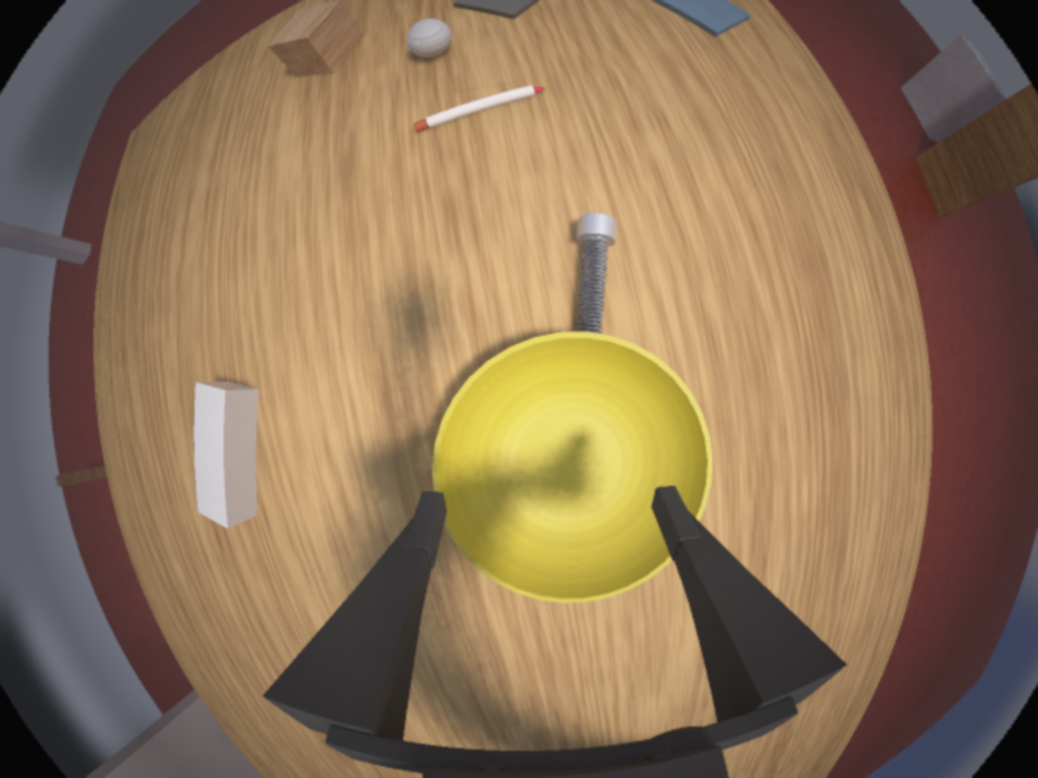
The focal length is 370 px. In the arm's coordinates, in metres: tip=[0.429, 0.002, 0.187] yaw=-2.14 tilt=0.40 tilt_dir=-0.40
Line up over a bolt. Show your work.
Bolt: at (594, 262)
Where the gripper would land: (551, 456)
Gap right in the image ≈ 0.028 m
Gap up in the image ≈ 0.120 m
Image right, in the arm's axes = (cos(yaw), sin(yaw)) = (cos(-2.14), sin(-2.14)) = (-0.539, -0.842)
Image up, in the arm's axes = (-sin(yaw), cos(yaw)) = (0.842, -0.539)
Move = gap right × image right + gap up × image up = 0.028 × (-0.539, -0.842) + 0.120 × (0.842, -0.539) = (0.086, -0.088) m
New position = tip + move = (0.429, 0.002) + (0.086, -0.088) = (0.515, -0.086) m
Distance to move = √(0.086² + (-0.088)²) = 0.123 m
Lined up before the move (within 0.02 m)? 0.123 ≥ 0.02, so no
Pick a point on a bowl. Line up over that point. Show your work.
Bowl: at (568, 464)
Where the gripper would land: (551, 456)
Gap right in the image ≈ 0.010 m
Gap up in the image ≈ -0.005 m
Image right, in the arm's axes = (cos(yaw), sin(yaw)) = (cos(-2.14), sin(-2.14)) = (-0.539, -0.842)
Image up, in the arm's axes = (-sin(yaw), cos(yaw)) = (0.842, -0.539)
Move = gap right × image right + gap up × image up = 0.010 × (-0.539, -0.842) + (-0.005) × (0.842, -0.539) = (-0.010, -0.006) m
New position = tip + move = (0.429, 0.002) + (-0.010, -0.006) = (0.419, -0.004) m
Distance to move = √((-0.010)² + (-0.006)²) = 0.012 m
Lined up before the move (within 0.02 m)? 0.012 < 0.02, so yes
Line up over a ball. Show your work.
Ball: at (428, 38)
Where the gripper would land: (551, 456)
Gap right in the image ≈ -0.090 m
Gap up in the image ≈ 0.339 m
Image right, in the arm's axes = (cos(yaw), sin(yaw)) = (cos(-2.14), sin(-2.14)) = (-0.539, -0.842)
Image up, in the arm's axes = (-sin(yaw), cos(yaw)) = (0.842, -0.539)
Move = gap right × image right + gap up × image up = -0.090 × (-0.539, -0.842) + 0.339 × (0.842, -0.539) = (0.334, -0.107) m
New position = tip + move = (0.429, 0.002) + (0.334, -0.107) = (0.763, -0.105) m
Distance to move = √(0.334² + (-0.107)²) = 0.351 m
Lined up before the move (within 0.02 m)? 0.351 ≥ 0.02, so no
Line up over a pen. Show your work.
Pen: at (476, 107)
Where the gripper would land: (551, 456)
Gap right in the image ≈ -0.050 m
Gap up in the image ≈ 0.261 m
Image right, in the arm's axes = (cos(yaw), sin(yaw)) = (cos(-2.14), sin(-2.14)) = (-0.539, -0.842)
Image up, in the arm's axes = (-sin(yaw), cos(yaw)) = (0.842, -0.539)
Move = gap right × image right + gap up × image up = -0.050 × (-0.539, -0.842) + 0.261 × (0.842, -0.539) = (0.247, -0.099) m
New position = tip + move = (0.429, 0.002) + (0.247, -0.099) = (0.676, -0.097) m
Distance to move = √(0.247² + (-0.099)²) = 0.266 m
Lined up before the move (within 0.02 m)? 0.266 ≥ 0.02, so no
